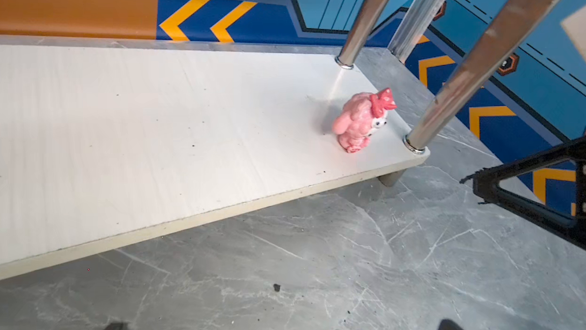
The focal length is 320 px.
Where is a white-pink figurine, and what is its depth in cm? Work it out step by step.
Pixel: (363, 116)
Opposite edges: (347, 102), (378, 128)
Span in the image = sqrt((378 - 347)^2 + (128 - 102)^2) = 40 px
Actual span: about 4.0 cm
Depth = focal length * actual span / span in the image = 320 * 4.0 / 40 = 32.0 cm
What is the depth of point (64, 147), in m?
0.232
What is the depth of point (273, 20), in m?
0.587
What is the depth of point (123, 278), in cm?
25.2
